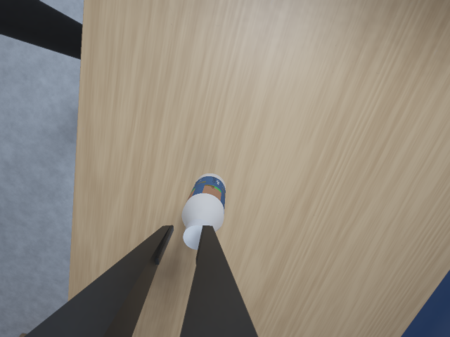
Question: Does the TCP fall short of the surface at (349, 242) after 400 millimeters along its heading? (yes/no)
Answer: No.

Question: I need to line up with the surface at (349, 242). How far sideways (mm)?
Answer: right by 257

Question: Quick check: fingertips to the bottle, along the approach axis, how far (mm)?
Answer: 64

